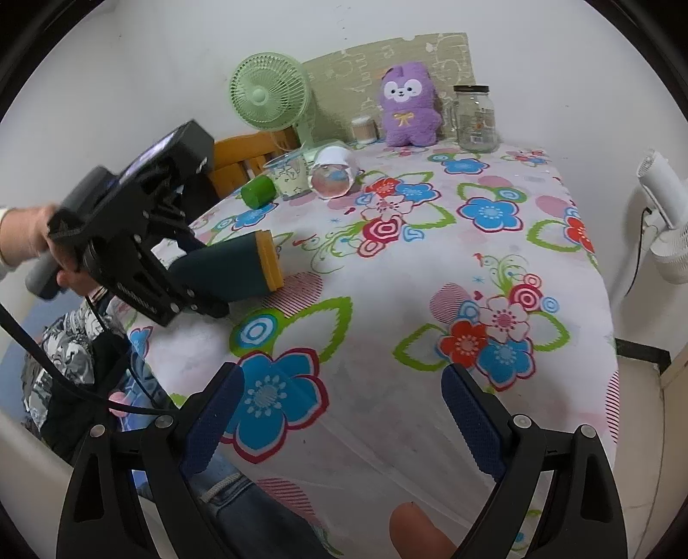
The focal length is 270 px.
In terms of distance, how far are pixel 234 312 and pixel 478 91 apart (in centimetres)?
53.4

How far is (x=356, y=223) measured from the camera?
309 millimetres

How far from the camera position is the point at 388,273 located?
0.230m

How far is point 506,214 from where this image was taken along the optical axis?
252 millimetres

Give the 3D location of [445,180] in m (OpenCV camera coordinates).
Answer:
(0.152, -0.166, 0.346)

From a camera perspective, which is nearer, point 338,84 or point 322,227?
point 322,227

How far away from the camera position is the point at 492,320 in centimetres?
16.7

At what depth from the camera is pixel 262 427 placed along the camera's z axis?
153mm

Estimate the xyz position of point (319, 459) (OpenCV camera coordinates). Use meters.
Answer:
(-0.013, 0.095, 0.131)

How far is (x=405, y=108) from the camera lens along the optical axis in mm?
464

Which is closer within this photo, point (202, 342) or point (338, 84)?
point (202, 342)

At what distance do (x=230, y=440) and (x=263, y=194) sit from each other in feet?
1.326

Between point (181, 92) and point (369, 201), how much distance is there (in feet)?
3.743

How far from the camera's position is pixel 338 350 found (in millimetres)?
186

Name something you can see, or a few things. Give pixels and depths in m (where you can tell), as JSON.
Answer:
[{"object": "table", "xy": [430, 275], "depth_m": 0.215}, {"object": "glass jar", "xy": [474, 118]}, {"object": "purple plush", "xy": [409, 109], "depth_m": 0.463}, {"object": "cup", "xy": [232, 270], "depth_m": 0.211}, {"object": "green fan", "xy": [269, 92], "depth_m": 0.459}]

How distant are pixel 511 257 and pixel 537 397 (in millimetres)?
134

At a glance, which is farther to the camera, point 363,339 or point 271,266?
point 271,266

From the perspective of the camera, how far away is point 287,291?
250 millimetres
